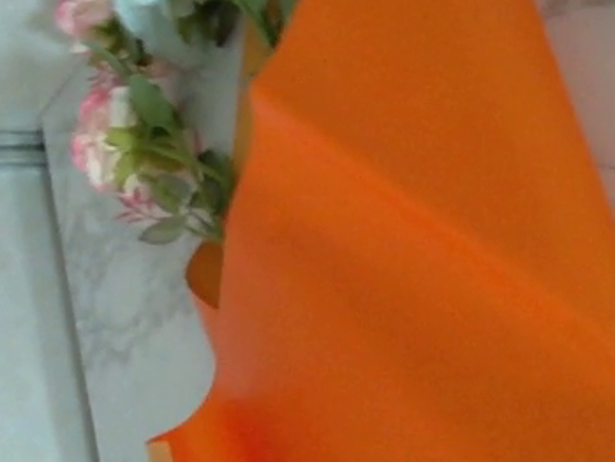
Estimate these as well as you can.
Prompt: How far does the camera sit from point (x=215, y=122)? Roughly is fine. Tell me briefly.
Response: Maybe 409 millimeters.

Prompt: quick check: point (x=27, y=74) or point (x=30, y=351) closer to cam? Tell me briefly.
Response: Closer: point (x=27, y=74)

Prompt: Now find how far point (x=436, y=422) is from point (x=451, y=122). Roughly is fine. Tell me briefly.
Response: Close to 104 millimeters.

